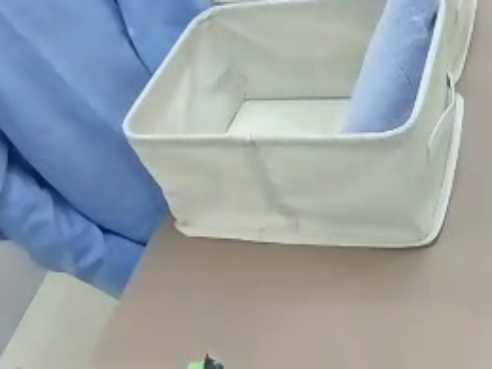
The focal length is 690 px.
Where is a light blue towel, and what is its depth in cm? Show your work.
Position in the image: (394, 61)
Opposite edges: (373, 36), (427, 53)
Apparent size = √((427 - 373)² + (53 - 36)²) = 57 px
Real size ≈ 5.4 cm
Distance from the camera = focal length × real size / apparent size = 690 × 5.4 / 57 = 65.4 cm
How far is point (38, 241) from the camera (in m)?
0.673
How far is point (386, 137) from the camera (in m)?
0.531
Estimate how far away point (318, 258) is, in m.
0.644
